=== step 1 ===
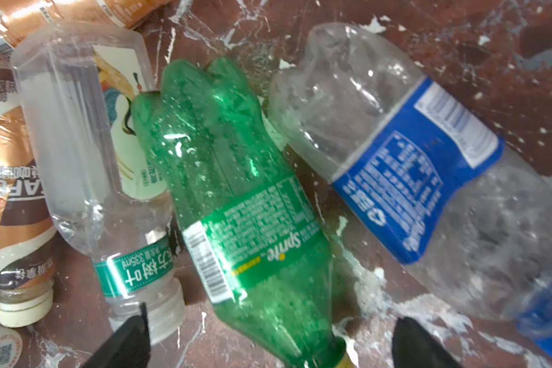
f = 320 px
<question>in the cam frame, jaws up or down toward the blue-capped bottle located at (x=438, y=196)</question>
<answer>up</answer>
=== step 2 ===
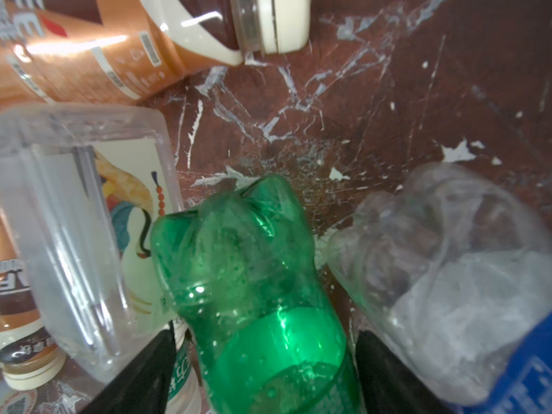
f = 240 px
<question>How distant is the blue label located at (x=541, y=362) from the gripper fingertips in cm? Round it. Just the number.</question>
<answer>8</answer>
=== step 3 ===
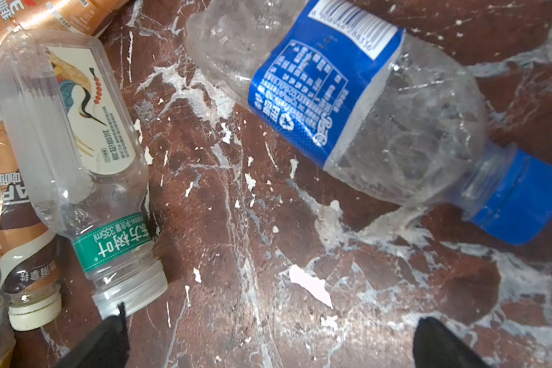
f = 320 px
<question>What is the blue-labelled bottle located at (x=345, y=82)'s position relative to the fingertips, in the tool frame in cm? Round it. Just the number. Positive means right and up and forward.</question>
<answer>[3, 5, 6]</answer>
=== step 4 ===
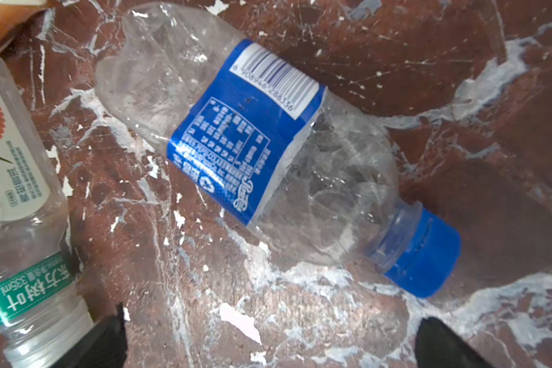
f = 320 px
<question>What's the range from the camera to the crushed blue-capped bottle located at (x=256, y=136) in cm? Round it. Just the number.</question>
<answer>12</answer>
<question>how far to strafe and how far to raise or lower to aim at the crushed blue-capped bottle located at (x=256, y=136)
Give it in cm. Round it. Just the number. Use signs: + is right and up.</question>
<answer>[0, 4]</answer>
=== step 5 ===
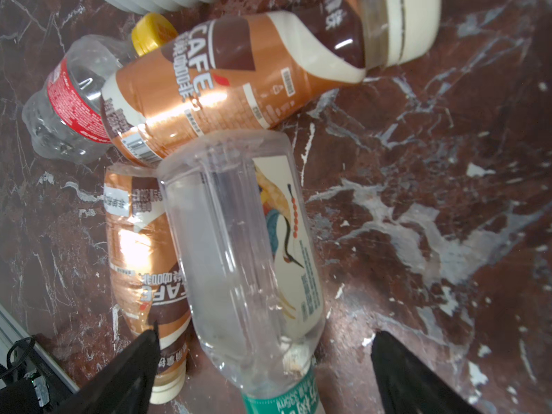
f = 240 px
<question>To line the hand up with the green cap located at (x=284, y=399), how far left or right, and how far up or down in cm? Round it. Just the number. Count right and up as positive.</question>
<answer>[1, -3]</answer>
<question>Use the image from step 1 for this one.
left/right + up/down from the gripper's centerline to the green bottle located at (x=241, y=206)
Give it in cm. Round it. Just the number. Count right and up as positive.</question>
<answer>[-1, 1]</answer>
